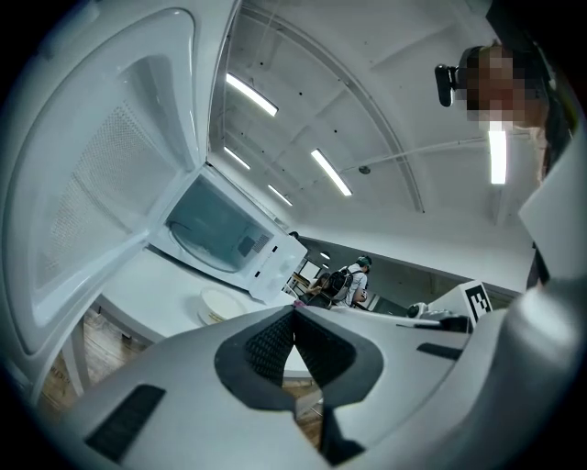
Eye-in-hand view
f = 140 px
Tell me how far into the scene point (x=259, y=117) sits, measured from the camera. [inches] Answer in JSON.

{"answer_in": 119.0}

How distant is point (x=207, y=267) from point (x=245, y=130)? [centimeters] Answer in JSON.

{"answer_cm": 507.9}

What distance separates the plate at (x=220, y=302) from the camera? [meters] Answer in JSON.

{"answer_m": 0.232}

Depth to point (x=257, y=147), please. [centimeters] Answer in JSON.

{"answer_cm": 429.2}

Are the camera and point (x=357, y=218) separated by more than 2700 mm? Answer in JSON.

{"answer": true}

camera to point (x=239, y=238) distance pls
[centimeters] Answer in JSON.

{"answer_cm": 60.5}

